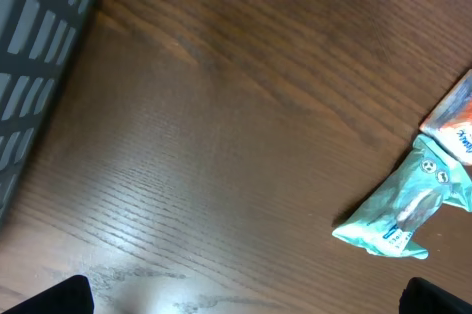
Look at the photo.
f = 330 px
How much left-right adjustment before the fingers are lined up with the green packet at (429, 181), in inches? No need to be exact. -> 6in right
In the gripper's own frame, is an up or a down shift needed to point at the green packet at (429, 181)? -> down
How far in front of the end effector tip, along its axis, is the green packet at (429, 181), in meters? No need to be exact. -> 0.18m
